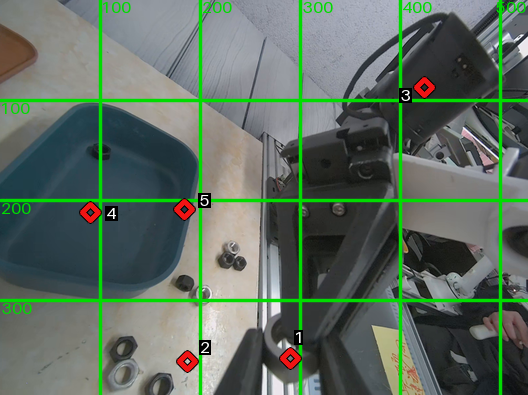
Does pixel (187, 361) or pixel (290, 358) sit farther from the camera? pixel (187, 361)
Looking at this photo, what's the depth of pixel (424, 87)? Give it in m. 0.142 m
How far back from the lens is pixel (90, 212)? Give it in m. 0.302 m
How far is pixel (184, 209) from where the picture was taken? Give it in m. 0.325 m
